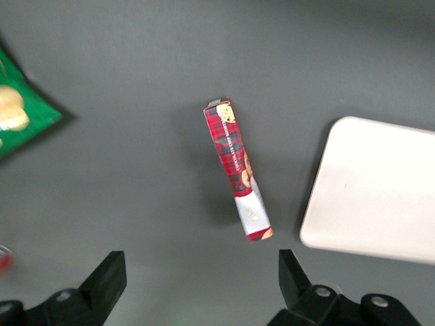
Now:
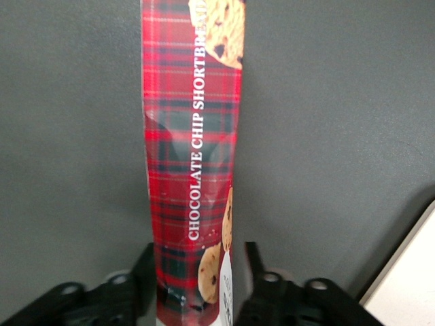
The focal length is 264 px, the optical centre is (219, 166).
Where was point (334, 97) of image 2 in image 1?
[273, 102]
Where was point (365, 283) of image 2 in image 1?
[317, 170]
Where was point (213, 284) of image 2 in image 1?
[248, 181]
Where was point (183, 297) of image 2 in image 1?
[240, 186]
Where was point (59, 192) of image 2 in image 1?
[184, 175]
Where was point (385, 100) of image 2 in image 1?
[294, 95]
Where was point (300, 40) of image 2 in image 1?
[252, 87]
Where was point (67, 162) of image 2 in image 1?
[183, 163]
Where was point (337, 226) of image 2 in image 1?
[295, 150]
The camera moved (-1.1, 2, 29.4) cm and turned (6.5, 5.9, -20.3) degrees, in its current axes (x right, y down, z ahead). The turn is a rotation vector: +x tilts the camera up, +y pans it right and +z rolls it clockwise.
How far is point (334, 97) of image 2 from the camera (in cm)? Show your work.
In image 1: (273, 102)
Lens distortion: small
Corrected for the turn = (273, 102) rotated by (-6.5, -5.9, 20.3) degrees = (258, 150)
Parallax in x = 258 - 334 = -76 px
Pixels from centre = 258 - 219 = 39 px
Depth = (focal length · move right - pixels from centre · move ahead) / parallax = (264 · (-1.1) - 39 · 29.4) / (-76) = (-290.4 - 1146.6) / (-76) = -1437 / (-76) = 18.9 cm
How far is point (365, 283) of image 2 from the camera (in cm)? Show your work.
In image 1: (317, 170)
Lens distortion: small
Corrected for the turn = (317, 170) rotated by (-6.5, -5.9, 20.3) degrees = (276, 228)
Parallax in x = 276 - 365 = -89 px
Pixels from centre = 276 - 219 = 57 px
Depth = (focal length · move right - pixels from centre · move ahead) / parallax = (264 · (-1.1) - 57 · 29.4) / (-89) = (-290.4 - 1675.8) / (-89) = -1966.2 / (-89) = 22.1 cm
